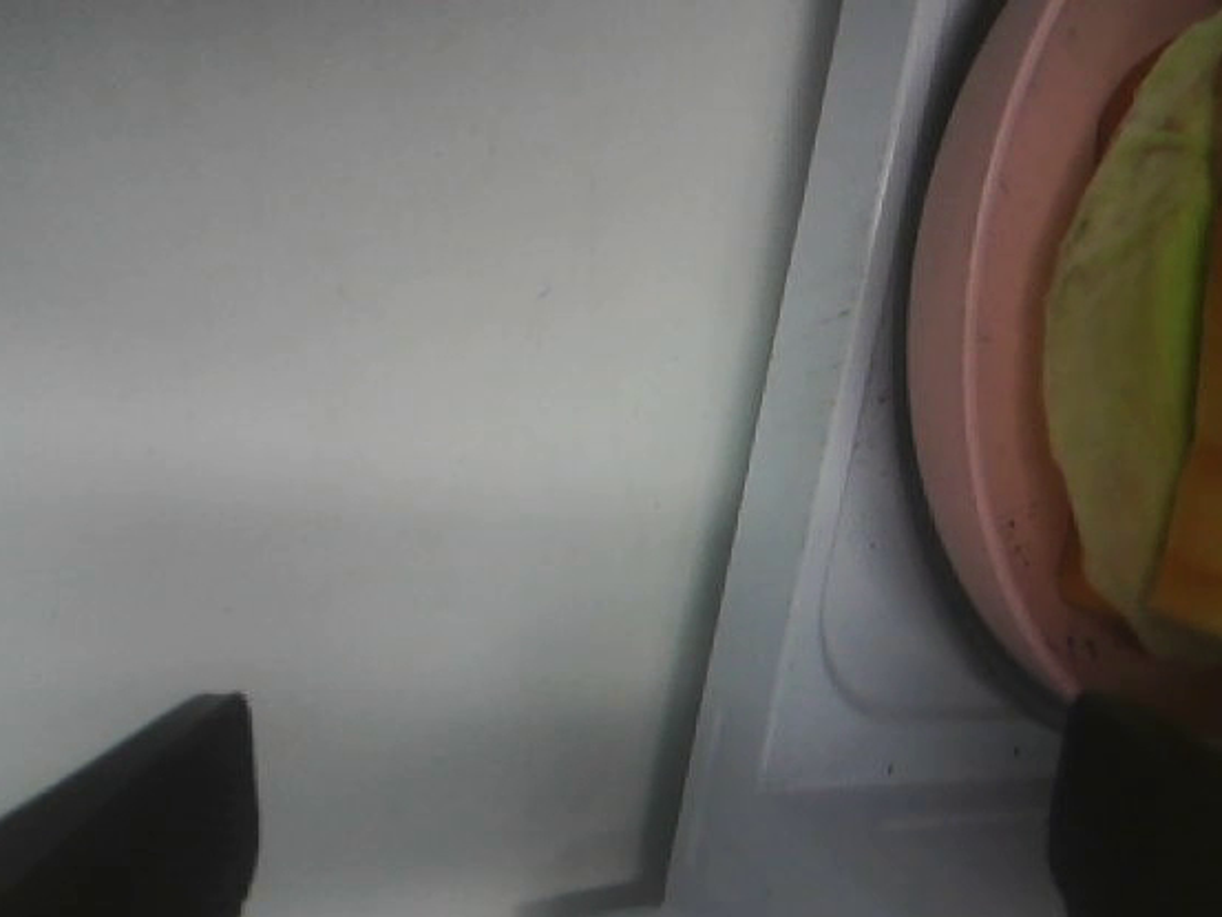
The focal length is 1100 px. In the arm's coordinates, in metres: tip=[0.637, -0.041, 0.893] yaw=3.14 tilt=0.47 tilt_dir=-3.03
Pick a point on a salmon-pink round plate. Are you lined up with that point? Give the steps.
Salmon-pink round plate: pixel (993, 540)
Where the gripper would land: (352, 449)
Gap right in the image ~ 0.118 m
Gap up in the image ~ -0.016 m
Image right, in the arm's axes = (cos(yaw), sin(yaw)) = (cos(3.14), sin(3.14)) = (-1.000, 0.002)
Image up, in the arm's axes = (-sin(yaw), cos(yaw)) = (-0.002, -1.000)
Move = gap right * image right + gap up * image up = 0.118 * (-1.000, 0.002) + (-0.016) * (-0.002, -1.000) = (-0.118, 0.016) m
Goal = tip + move = (0.637, -0.041) + (-0.118, 0.016) = (0.519, -0.025) m
Distance to move = sqrt((-0.118)**2 + 0.016**2) = 0.119 m
Lined up (within 0.02 m)? 0.119 >= 0.02, so no
